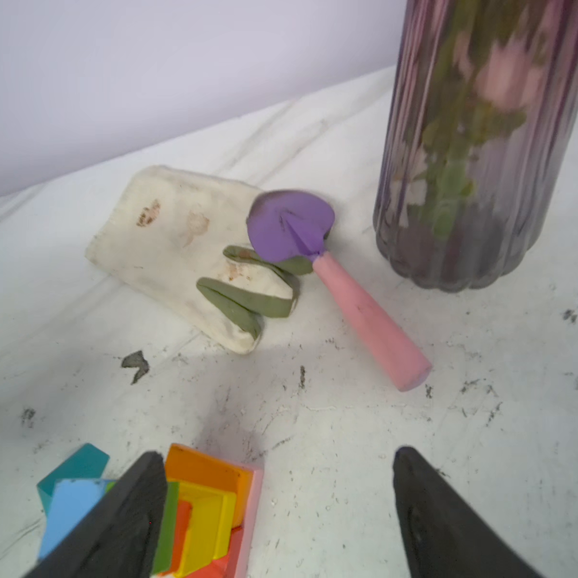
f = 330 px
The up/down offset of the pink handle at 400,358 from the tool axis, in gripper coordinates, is 42 millimetres down.
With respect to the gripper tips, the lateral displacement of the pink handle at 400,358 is 79 millimetres right.
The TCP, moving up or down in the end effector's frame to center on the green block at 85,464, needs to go 150 millimetres down.
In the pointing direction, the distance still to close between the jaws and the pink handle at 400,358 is 95 millimetres.
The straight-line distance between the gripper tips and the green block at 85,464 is 235 millimetres.
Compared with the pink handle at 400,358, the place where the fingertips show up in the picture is lower.
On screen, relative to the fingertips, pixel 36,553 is lower.
